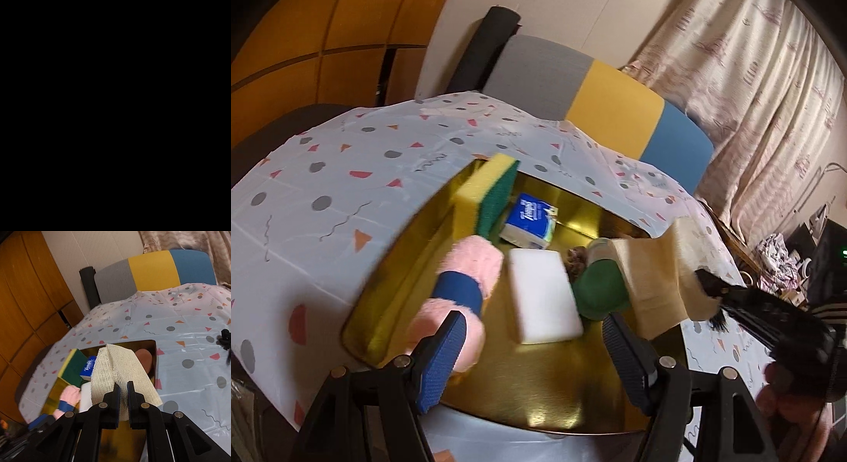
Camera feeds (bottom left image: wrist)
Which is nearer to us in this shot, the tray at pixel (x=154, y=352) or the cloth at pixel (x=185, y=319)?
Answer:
the tray
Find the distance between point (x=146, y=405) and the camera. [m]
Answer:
0.073 m
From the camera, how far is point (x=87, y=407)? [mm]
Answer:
207 mm
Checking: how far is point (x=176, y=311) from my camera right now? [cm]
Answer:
46.9 cm
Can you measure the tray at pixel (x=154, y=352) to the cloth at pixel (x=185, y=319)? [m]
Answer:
0.244 m
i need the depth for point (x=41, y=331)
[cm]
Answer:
88.5 cm
